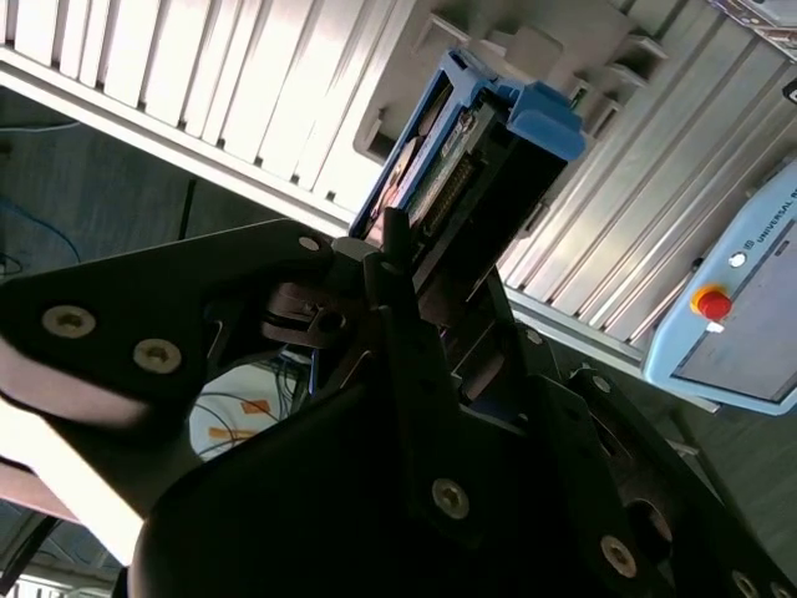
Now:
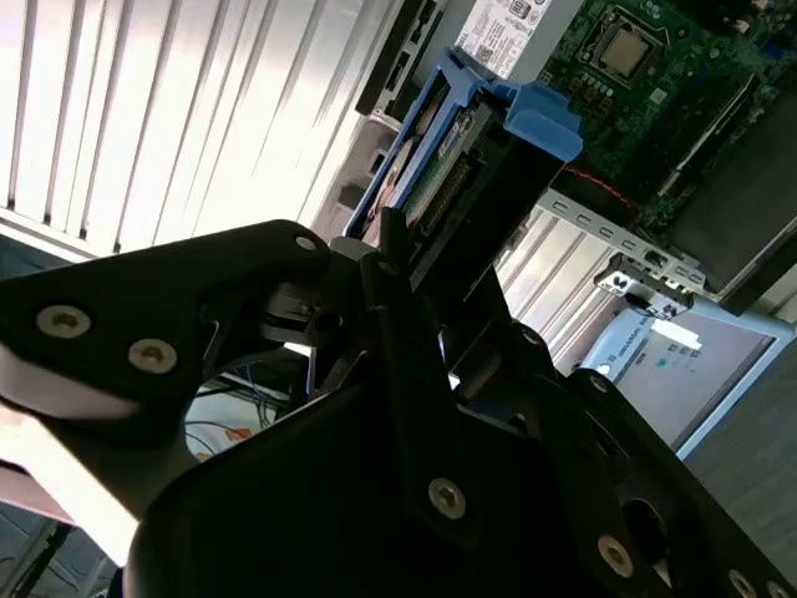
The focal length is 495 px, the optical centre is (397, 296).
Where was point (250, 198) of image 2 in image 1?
[259, 167]
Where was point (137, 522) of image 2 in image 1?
on the gripper
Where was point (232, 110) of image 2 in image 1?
[239, 66]
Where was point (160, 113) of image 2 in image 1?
[159, 70]
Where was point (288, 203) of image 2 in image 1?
[300, 173]
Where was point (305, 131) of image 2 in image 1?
[320, 90]
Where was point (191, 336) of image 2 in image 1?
on the gripper
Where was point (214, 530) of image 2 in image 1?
on the gripper
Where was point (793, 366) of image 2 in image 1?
out of view
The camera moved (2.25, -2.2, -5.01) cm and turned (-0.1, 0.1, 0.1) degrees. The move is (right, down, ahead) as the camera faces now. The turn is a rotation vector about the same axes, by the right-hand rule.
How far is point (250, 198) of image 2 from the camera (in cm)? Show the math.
In image 1: (259, 167)
Lens distortion: small
Corrected for the turn = (259, 167) rotated by (0.1, -0.1, -0.1) degrees = (258, 166)
Disparity in y = 166 - 198 = -32 px
Pixels from centre = 166 - 296 = -130 px
Depth = (focal length * move down - pixels from centre * move ahead) / disparity = (495 * (-2.2) - (-130) * (-5.01)) / (-32) = (-1089 - 651.3) / (-32) = -1740.3 / (-32) = 54.4 cm
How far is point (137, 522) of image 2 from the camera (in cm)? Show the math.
In image 1: it moves with the camera, so can't triangulate
Depth by eye: about 6.2 cm
